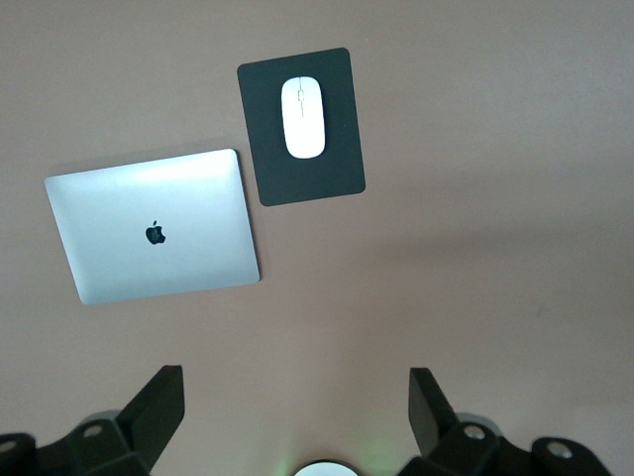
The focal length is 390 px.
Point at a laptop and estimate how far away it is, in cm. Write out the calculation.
Location: (157, 227)
Edge pixels: (63, 243), (248, 214)
Apparent span = sqrt((248 - 63)^2 + (243 - 214)^2) = 187 px
Real span: about 30.5 cm
Depth = focal length * real span / apparent span = 390 * 30.5 / 187 = 63.6 cm
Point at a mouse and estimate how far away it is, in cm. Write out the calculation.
Location: (302, 106)
Edge pixels: (299, 76), (306, 158)
Apparent span = sqrt((306 - 299)^2 + (158 - 76)^2) = 82 px
Real span: about 11.4 cm
Depth = focal length * real span / apparent span = 390 * 11.4 / 82 = 54.2 cm
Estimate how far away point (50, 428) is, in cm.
69.7
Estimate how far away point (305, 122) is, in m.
0.55
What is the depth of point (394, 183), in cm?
58.6
